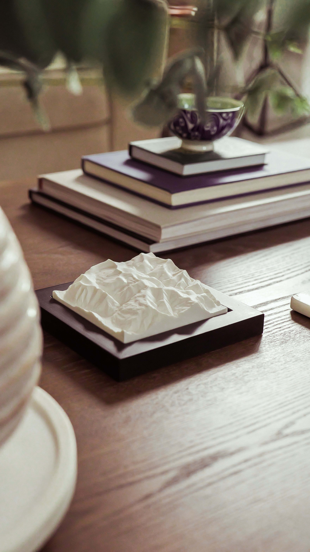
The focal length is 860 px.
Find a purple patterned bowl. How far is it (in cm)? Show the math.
Position in the image: (212, 125)
Edge pixels: (172, 132), (243, 108)
Size in the image = sqrt((243 - 172)**2 + (132 - 108)**2) = 75 px
True size ~ 8.8 cm
Depth = focal length * true size / size in the image = 860 * 8.8 / 75 = 100.9 cm
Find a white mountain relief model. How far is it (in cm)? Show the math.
Position in the image: (138, 297)
Edge pixels: (52, 294), (226, 309)
Size in the image = sqrt((226 - 52)**2 + (309 - 294)**2) = 175 px
True size ~ 15.7 cm
Depth = focal length * true size / size in the image = 860 * 15.7 / 175 = 77.2 cm
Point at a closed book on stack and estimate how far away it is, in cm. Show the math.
Position in the image: (200, 160)
Edge pixels: (130, 154), (265, 156)
Size in the image = sqrt((265 - 130)**2 + (156 - 154)**2) = 135 px
True size ~ 17.3 cm
Depth = focal length * true size / size in the image = 860 * 17.3 / 135 = 110.2 cm
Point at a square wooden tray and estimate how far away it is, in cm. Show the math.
Position in the image: (146, 346)
Edge pixels: (43, 328), (262, 330)
Size in the image = sqrt((262 - 43)**2 + (330 - 328)**2) = 219 px
True size ~ 19.0 cm
Depth = focal length * true size / size in the image = 860 * 19.0 / 219 = 74.6 cm
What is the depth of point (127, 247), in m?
1.006
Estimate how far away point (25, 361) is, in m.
0.521
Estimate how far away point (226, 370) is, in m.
0.746
